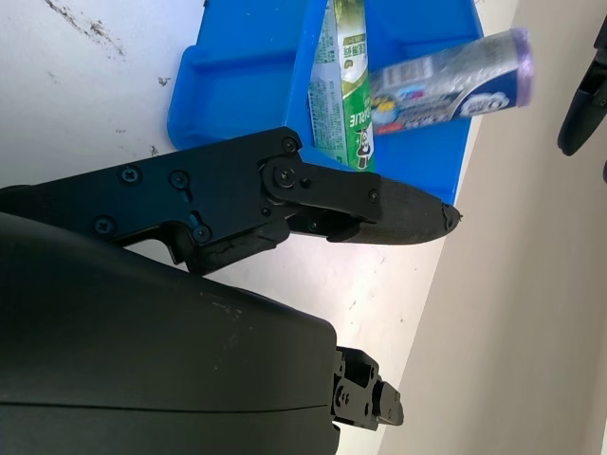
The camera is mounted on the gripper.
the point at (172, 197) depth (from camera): 0.07 m.
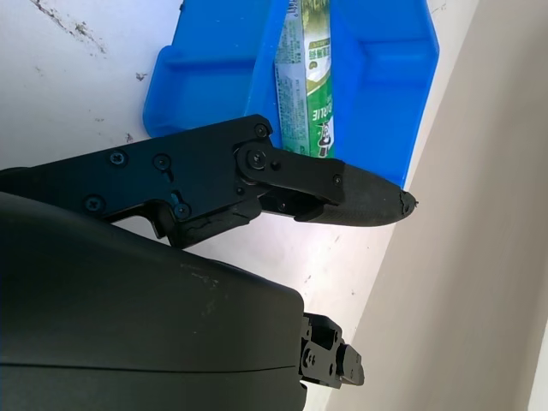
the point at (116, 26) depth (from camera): 0.14 m.
